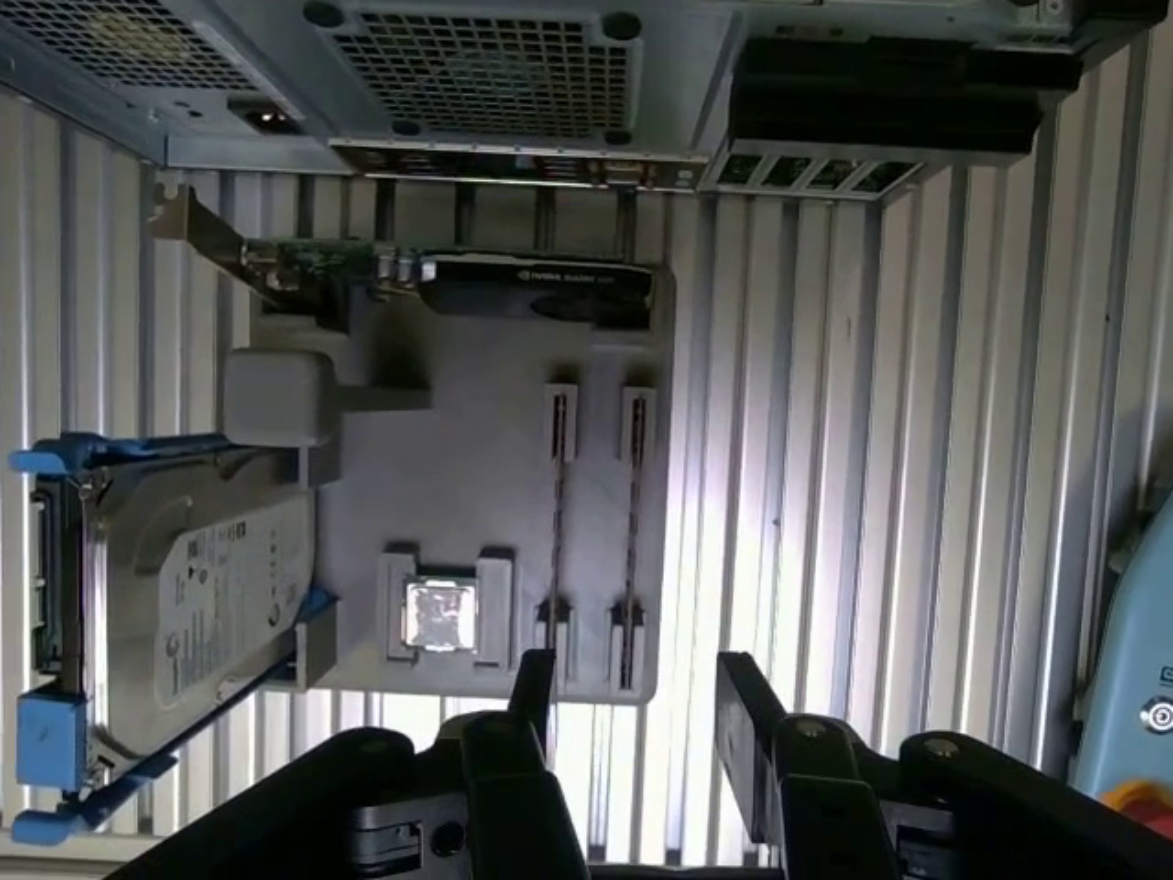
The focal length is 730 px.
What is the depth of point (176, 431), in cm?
36.1
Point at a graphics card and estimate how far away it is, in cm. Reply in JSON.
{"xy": [523, 285], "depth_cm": 27.4}
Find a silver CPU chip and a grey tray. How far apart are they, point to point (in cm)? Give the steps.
Silver CPU chip: pixel (442, 616), depth ≈ 34.7 cm
Grey tray: pixel (477, 440), depth ≈ 35.0 cm
Offset across the image ≈ 8.6 cm
Depth offset = 35.0 - 34.7 = 0.3 cm
Straight-line distance = √(offset across the image² + depth offset²) = √(8.6² + 0.3²) = 8.6 cm
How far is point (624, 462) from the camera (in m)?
0.350
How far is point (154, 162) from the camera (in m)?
0.339
